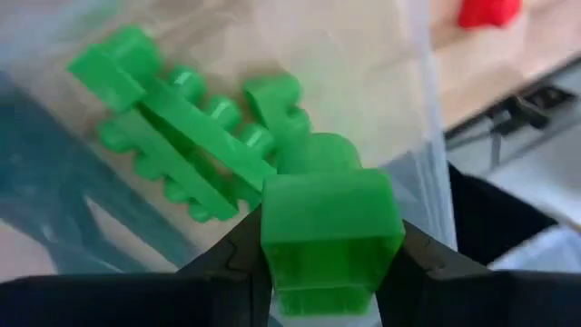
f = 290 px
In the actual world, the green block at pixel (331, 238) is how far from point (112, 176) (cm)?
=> Around 24.0 cm.
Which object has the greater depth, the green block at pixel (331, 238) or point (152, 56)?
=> Point (152, 56).
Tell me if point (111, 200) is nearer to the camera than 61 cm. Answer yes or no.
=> Yes.
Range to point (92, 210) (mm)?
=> Around 255 mm.
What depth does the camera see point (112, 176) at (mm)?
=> Around 245 mm.
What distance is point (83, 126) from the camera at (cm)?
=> Around 21.6 cm.
